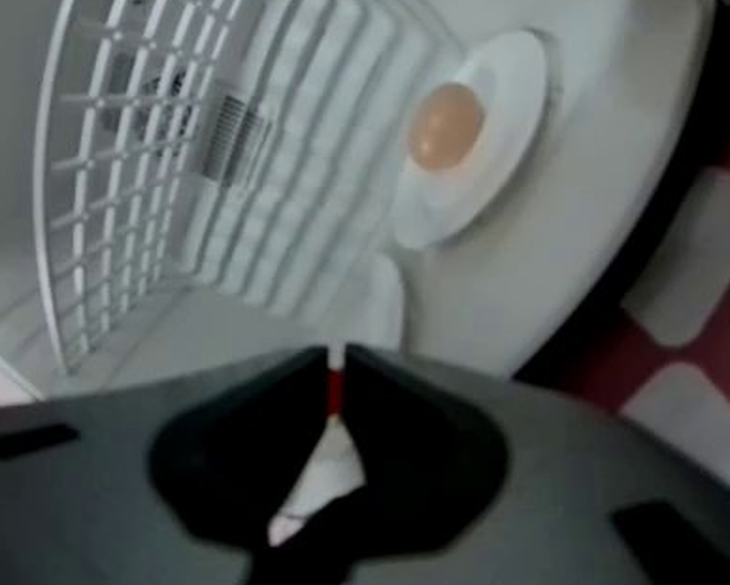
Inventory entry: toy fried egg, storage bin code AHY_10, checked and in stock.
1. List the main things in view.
White grid rack, fried egg-like item, ribbed white compartment, black gripper fingers, red and white patterned surface
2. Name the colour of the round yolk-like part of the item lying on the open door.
Orange
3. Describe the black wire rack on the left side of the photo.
The rack on the left is white, not black.
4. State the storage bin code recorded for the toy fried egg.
The storage bin code for the toy fried egg is AHY_10.
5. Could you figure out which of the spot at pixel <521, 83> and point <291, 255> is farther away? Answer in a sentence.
Point <291, 255> is more distant.
